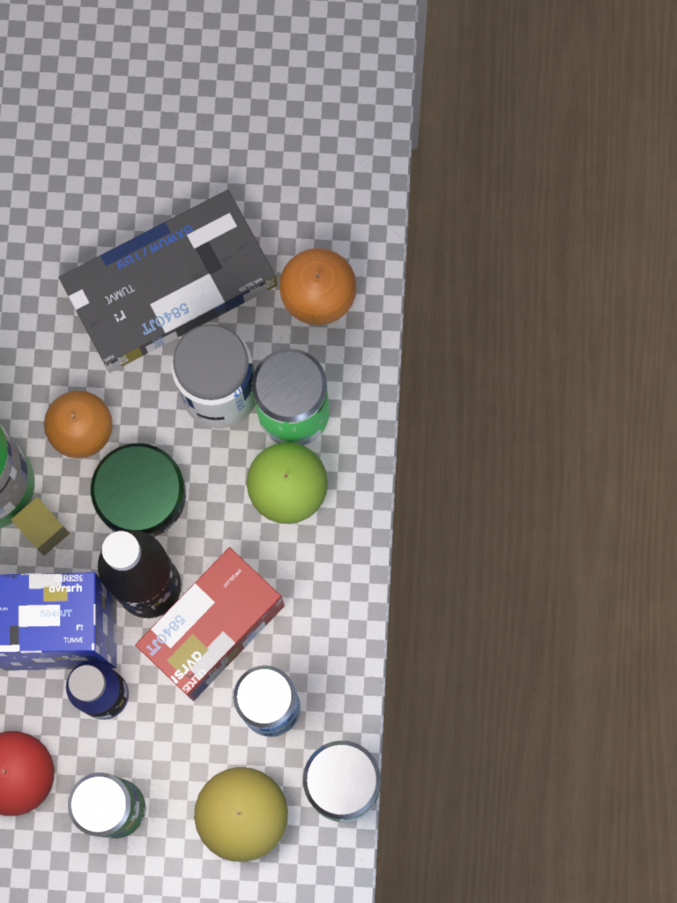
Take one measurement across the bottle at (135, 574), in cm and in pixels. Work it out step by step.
Real span ≈ 5.9 cm
Endpoints: (113, 597), (163, 547)
Span in pixels = sqrt((163 - 113)^2 + (597 - 547)^2) = 71 px
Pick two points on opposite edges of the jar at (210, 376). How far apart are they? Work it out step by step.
Real span ≈ 7.0 cm
Endpoints: (176, 386), (253, 366)
Span in pixels = sqrt((253 - 176)^2 + (386 - 366)^2) = 80 px
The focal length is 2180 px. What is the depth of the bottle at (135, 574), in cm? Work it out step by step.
Distance = focal length * real span / span in pixels = 2180 * 5.9 / 71 = 181.2 cm
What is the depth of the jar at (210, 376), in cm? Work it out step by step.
Distance = focal length * real span / span in pixels = 2180 * 7.0 / 80 = 190.8 cm
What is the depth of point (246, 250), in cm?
201.2
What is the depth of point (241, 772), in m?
1.90
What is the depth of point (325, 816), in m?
1.84
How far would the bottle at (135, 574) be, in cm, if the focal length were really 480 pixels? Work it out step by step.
Distance = focal length * real span / span in pixels = 480 * 5.9 / 71 = 39.9 cm
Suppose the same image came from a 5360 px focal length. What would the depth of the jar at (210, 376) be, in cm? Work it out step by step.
Distance = focal length * real span / span in pixels = 5360 * 7.0 / 80 = 469.0 cm
